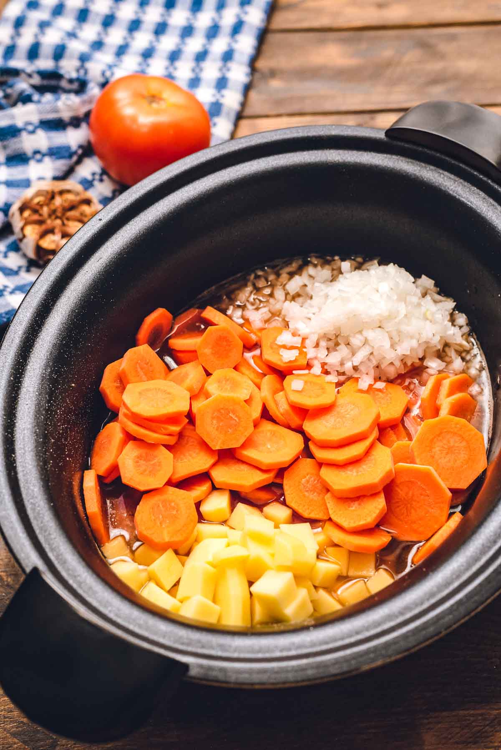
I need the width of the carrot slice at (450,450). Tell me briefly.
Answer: 34 mm or so.
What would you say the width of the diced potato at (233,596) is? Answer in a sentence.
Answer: It measures about 15 mm.
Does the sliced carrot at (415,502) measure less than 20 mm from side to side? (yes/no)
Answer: No
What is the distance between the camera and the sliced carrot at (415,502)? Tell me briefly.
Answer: 430 mm.
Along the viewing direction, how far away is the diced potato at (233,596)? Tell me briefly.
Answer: 397 mm from the camera.
